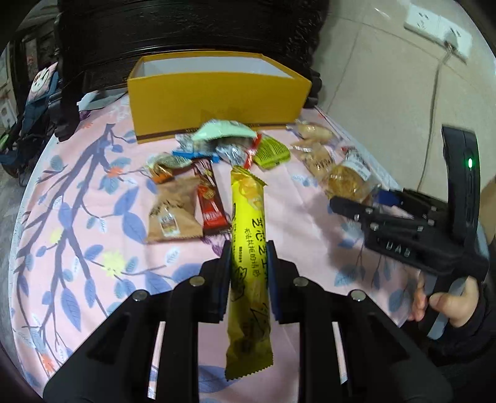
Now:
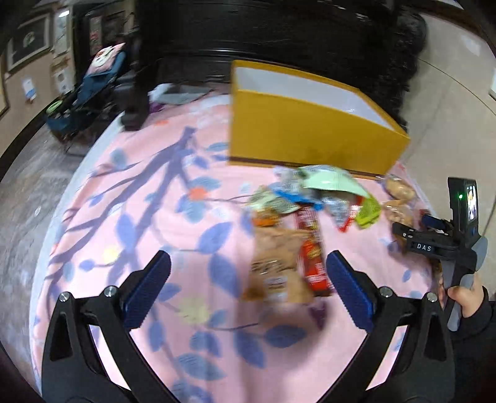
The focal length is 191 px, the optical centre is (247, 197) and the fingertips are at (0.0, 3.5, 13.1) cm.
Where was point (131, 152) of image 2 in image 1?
[65, 155]
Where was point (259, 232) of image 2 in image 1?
[159, 188]
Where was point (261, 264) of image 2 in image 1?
[154, 208]
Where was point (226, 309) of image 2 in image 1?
[137, 256]
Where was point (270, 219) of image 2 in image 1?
[163, 174]
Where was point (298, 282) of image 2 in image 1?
[186, 217]
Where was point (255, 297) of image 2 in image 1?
[156, 238]
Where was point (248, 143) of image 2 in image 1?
[147, 121]
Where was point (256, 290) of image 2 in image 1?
[154, 232]
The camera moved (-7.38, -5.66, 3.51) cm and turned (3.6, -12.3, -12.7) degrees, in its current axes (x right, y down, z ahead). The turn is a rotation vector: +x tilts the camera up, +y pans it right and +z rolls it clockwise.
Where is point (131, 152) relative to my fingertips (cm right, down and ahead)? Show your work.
Match in image 1: (65, 155)
Lens distortion: too large to triangulate
Depth ≈ 26.9 cm
Right of the camera ≈ -19.2 cm
Down from the camera ≈ -7.5 cm
Offset = (right, down, depth) − fingertips = (-19.2, -7.5, 26.9) − (0.0, 3.5, 13.1) = (-19.2, -11.0, 13.8) cm
Would closing now pinch that exact spot? no
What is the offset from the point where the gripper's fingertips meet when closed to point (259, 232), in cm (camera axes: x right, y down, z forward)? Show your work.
Match in image 1: (159, 188)
Lens distortion: too large to triangulate
Depth ≈ 20.2 cm
Right of the camera = (x − centre x) × depth ÷ focal length = (259 − 247) × 20.2 ÷ 191 = 1.3 cm
Down from the camera = (y − centre y) × depth ÷ focal length = (232 − 197) × 20.2 ÷ 191 = 3.7 cm
Offset = (right, down, depth) − fingertips = (1.3, 3.7, 20.2) − (0.0, 3.5, 13.1) = (1.3, 0.2, 7.1) cm
Would closing now pinch that exact spot? no
